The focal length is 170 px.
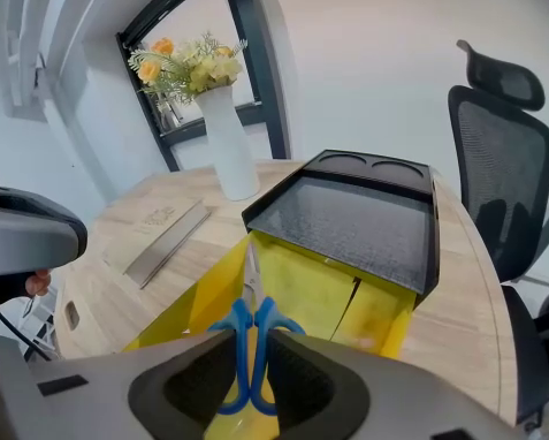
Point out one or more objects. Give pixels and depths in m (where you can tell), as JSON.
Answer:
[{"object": "yellow box", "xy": [325, 286], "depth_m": 0.193}, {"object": "sleeve", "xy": [353, 227], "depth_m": 0.185}, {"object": "blue handles", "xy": [253, 336]}]

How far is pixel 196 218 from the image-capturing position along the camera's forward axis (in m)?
0.343

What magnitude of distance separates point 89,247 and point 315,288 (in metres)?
0.708

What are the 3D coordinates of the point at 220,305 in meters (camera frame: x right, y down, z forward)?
(-0.065, 0.105, 0.189)

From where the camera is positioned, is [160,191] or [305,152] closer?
[160,191]

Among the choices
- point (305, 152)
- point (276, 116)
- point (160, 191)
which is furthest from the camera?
point (305, 152)

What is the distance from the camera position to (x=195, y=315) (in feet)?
0.570

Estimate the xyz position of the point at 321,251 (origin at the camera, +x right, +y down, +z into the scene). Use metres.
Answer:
(0.046, 0.030, 0.165)

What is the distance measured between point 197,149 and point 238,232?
1069 millimetres

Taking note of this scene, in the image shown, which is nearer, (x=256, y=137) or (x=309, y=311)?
(x=309, y=311)

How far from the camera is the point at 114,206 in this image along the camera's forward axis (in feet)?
2.119

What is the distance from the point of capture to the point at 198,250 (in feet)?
0.943

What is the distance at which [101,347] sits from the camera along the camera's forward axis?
14.0cm

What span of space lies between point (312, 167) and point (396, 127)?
27.98 inches

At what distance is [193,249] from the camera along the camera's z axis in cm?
29.1

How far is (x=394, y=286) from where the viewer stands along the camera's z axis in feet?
0.417

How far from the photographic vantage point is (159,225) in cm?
29.1

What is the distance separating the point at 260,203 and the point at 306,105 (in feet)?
2.522
